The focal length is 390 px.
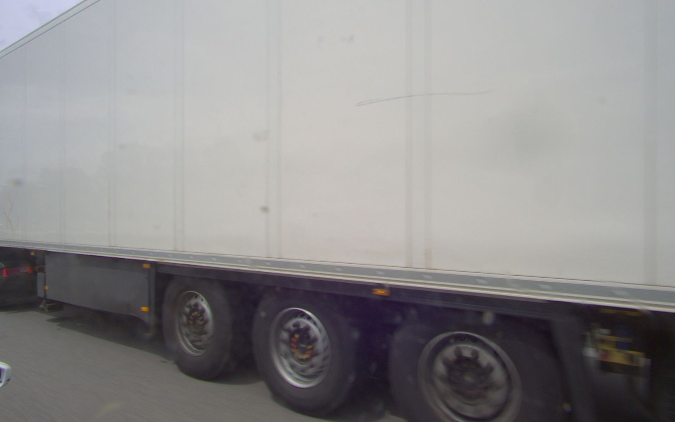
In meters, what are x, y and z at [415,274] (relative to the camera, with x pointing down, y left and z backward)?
(0.36, -0.47, -2.32)

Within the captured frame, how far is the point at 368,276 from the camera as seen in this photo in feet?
8.33

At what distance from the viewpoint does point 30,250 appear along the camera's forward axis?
20.7 feet

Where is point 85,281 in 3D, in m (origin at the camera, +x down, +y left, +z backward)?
(0.81, 3.05, -4.86)

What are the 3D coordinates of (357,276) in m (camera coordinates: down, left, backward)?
(0.42, -0.14, -2.60)

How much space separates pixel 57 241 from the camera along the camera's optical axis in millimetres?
5173

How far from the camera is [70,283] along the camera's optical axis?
20.8ft

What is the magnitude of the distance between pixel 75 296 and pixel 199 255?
305cm

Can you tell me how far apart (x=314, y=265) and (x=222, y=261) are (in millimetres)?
963

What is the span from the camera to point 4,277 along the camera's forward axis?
21.2ft

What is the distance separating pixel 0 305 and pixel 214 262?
6379mm

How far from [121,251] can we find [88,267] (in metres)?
1.01

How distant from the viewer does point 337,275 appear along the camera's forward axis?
271cm

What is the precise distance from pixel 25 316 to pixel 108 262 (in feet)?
9.35

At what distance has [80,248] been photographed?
4.92 meters

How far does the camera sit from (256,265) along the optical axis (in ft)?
10.3

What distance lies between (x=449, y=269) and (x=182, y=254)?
102 inches

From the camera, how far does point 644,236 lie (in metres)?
1.74
